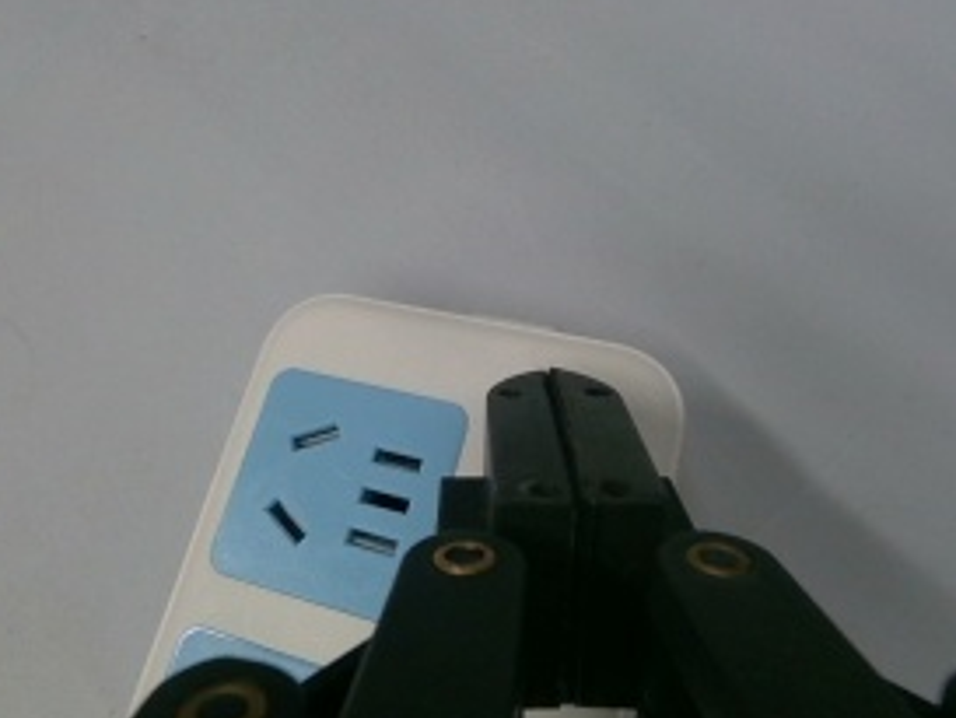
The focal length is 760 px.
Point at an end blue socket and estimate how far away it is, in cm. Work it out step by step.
Location: (337, 485)
Edge pixels: (304, 597), (373, 388)
Size in the image = sqrt((373 - 304)^2 + (597 - 388)^2) = 220 px
Real size: about 3.3 cm
Depth = focal length * real size / size in the image = 760 * 3.3 / 220 = 11.4 cm
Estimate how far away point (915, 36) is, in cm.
15.1
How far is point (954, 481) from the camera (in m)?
0.126
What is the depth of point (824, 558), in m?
0.126
